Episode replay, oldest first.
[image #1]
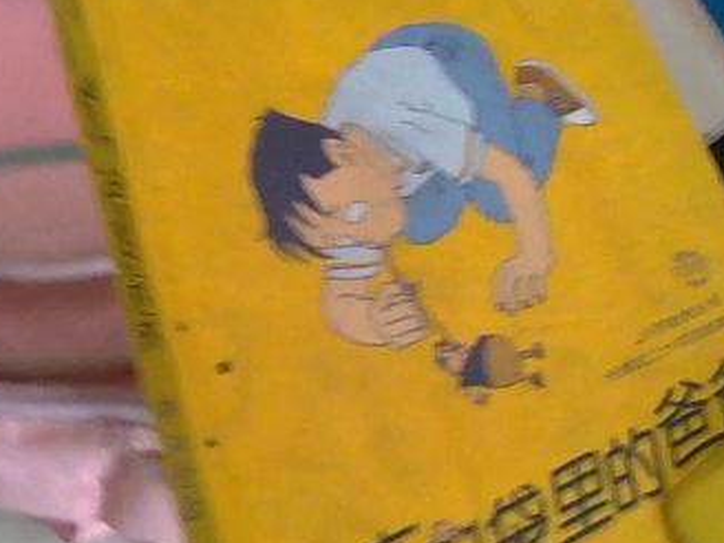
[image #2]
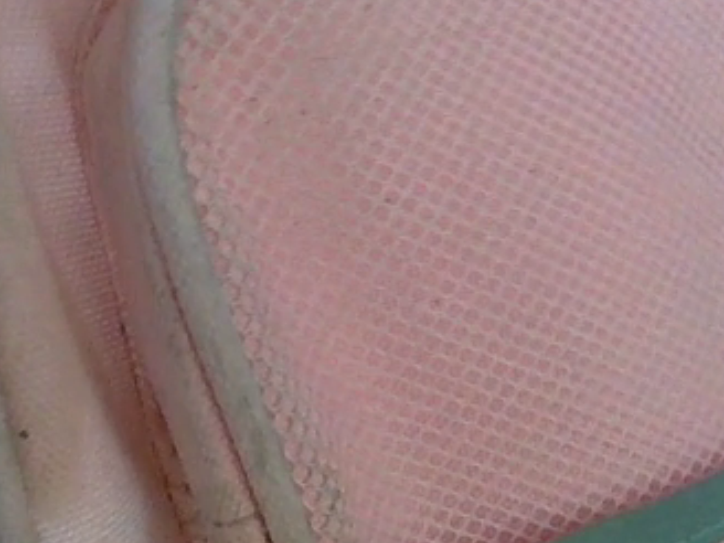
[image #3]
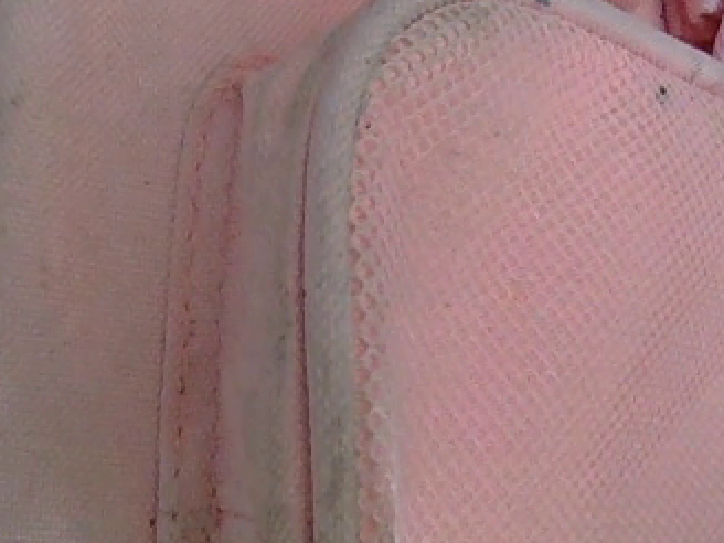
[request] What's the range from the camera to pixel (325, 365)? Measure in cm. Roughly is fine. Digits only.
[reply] 9
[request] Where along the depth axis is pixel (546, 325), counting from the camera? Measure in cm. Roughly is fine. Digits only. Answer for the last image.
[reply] 11
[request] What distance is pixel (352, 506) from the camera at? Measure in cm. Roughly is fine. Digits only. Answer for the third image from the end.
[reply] 16
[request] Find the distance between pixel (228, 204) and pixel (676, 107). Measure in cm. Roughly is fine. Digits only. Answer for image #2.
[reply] 7
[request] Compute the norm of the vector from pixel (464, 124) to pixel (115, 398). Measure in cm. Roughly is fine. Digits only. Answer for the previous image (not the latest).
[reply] 5
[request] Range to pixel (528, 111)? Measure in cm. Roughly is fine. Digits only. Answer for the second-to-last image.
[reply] 11
